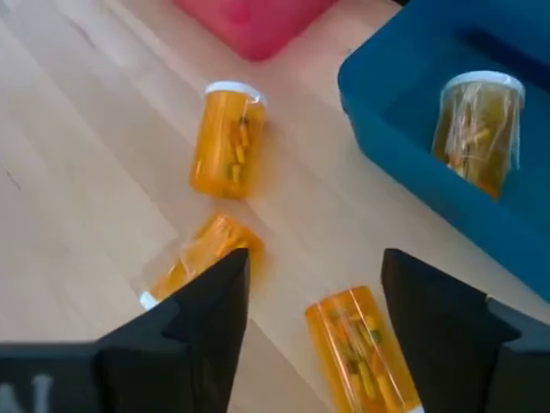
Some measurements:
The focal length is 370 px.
Operator: Could you tell me how far apart the spot at (462,252) and the spot at (238,164) really are? Answer in inches. Answer in JSON.
Robot: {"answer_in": 5.8}
Operator: What's nearer the camera in this picture, the spot at (537,274) or the spot at (462,252)? Answer in JSON.
Robot: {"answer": "spot at (537,274)"}
Operator: If I'm looking through this camera, how far away is the spot at (283,24)? Answer in inches. Answer in JSON.
Robot: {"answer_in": 10.7}
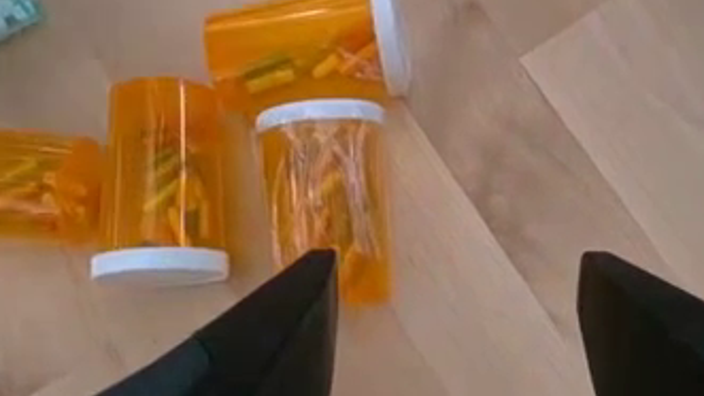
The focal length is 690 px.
Operator: Could you tell me how far apart the spot at (522,375) and the spot at (69,282) really are? Answer in inches. Answer in JSON.
Robot: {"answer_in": 6.7}
Operator: If I'm looking through this camera, how far away is the spot at (477,26)? Answer in inches. Answer in JSON.
Robot: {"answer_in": 10.6}
